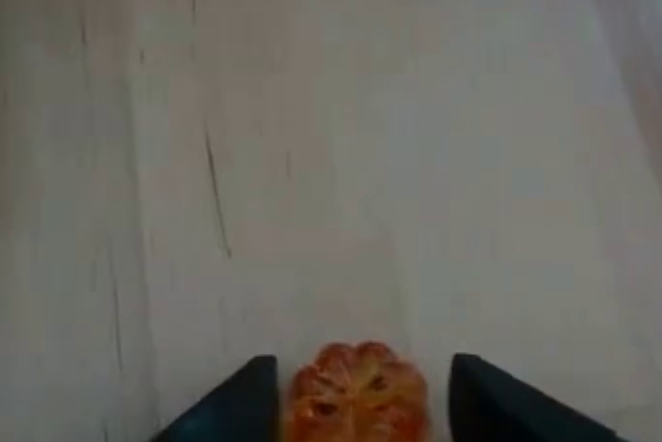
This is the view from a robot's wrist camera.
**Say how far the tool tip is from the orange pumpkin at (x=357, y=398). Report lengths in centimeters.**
Estimated at 1.2 cm.

